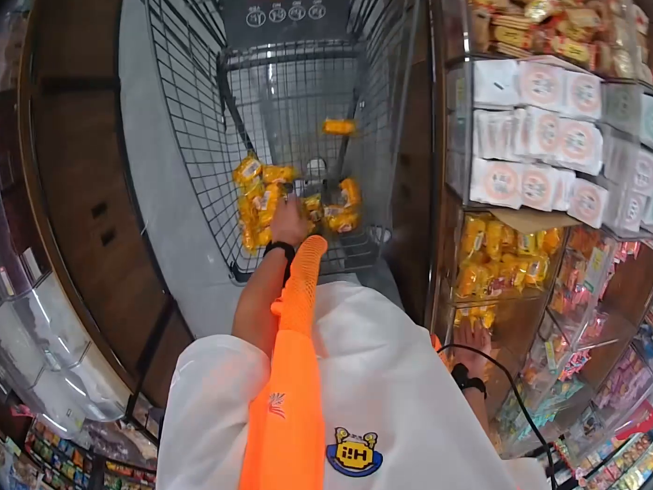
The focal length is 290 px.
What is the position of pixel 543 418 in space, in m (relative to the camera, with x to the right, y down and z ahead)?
(0.794, 0.680, 0.709)

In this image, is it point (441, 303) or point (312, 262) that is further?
point (441, 303)

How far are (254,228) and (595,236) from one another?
823 millimetres

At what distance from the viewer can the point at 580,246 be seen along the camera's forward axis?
1.510ft

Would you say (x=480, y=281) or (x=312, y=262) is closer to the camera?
(x=312, y=262)

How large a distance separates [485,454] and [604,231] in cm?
49.8

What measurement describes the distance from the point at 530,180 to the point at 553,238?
0.195 metres

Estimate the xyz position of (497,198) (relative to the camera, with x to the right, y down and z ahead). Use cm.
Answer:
(32.0, -9.0, 47.1)

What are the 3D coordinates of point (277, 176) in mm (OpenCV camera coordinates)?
(-133, -179, 738)

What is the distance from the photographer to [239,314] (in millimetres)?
388

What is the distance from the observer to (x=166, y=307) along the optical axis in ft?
4.169

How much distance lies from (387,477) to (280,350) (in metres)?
0.162

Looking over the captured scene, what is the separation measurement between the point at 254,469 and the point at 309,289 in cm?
27.5

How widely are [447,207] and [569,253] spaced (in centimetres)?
34.7

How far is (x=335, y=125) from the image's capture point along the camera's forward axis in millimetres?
720

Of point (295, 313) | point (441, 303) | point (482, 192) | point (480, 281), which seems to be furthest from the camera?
point (441, 303)

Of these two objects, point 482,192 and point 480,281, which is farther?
point 480,281

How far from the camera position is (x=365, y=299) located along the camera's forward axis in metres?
0.536

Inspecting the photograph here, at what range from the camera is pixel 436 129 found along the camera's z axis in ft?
2.080

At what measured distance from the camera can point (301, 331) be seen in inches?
12.27

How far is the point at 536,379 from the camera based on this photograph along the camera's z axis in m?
0.628

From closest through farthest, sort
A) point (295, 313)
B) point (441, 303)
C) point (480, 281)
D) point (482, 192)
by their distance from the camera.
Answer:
point (295, 313) → point (482, 192) → point (480, 281) → point (441, 303)

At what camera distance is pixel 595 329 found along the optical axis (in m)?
0.551
